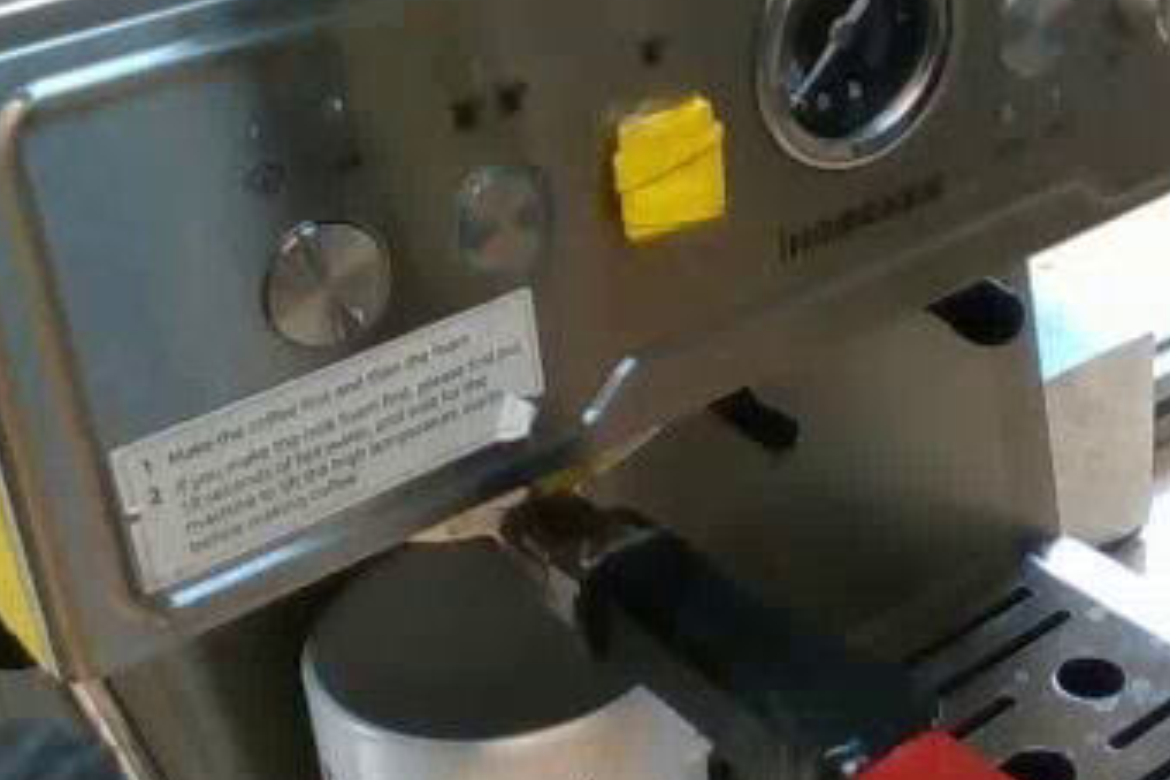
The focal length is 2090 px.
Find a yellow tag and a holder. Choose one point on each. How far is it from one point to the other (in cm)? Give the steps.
Yellow tag: pixel (671, 167), depth ≈ 33.9 cm
Holder: pixel (757, 674), depth ≈ 34.2 cm
Difference in the image plane ≈ 8.4 cm
Depth difference = 34.2 - 33.9 = 0.3 cm
Distance = √(difference in the image plane² + depth difference²) = √(8.4² + 0.3²) = 8.4 cm
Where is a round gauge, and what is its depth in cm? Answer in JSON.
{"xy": [861, 32], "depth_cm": 36.2}
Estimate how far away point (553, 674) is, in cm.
42.5
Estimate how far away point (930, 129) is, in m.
0.38
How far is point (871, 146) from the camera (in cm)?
37.2
